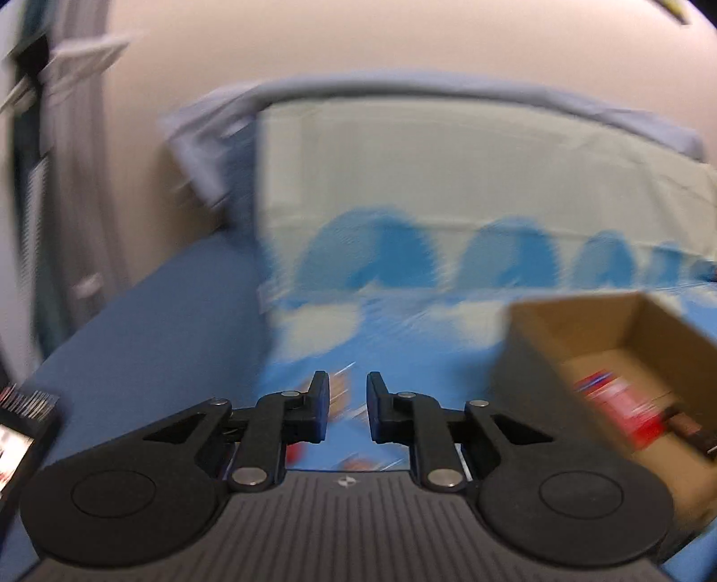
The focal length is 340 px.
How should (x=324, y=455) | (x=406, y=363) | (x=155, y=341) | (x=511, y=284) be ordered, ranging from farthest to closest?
(x=511, y=284) > (x=406, y=363) > (x=324, y=455) > (x=155, y=341)

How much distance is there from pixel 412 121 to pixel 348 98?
12.7 centimetres

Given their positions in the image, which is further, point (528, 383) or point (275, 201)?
point (275, 201)

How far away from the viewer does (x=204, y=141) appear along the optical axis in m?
0.561

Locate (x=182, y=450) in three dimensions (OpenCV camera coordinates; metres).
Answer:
(-0.038, 0.035, 0.064)

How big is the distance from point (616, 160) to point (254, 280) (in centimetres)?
87.0

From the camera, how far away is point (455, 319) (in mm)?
578

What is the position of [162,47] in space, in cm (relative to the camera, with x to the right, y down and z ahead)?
(-47.0, -63.7, 56.1)

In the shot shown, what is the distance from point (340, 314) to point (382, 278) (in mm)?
101

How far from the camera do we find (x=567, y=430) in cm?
21.7

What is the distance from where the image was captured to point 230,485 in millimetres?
56

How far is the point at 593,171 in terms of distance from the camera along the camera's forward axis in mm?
573

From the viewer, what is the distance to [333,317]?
589 mm

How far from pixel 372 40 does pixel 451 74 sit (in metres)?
0.212

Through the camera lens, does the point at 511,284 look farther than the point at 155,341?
Yes

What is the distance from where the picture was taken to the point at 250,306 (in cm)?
48.4

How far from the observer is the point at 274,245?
0.575 metres

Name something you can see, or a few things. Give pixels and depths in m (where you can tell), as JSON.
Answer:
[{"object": "red packet", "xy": [621, 414], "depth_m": 0.276}, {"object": "box", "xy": [583, 327], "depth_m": 0.376}, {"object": "dark bar", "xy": [686, 427]}]
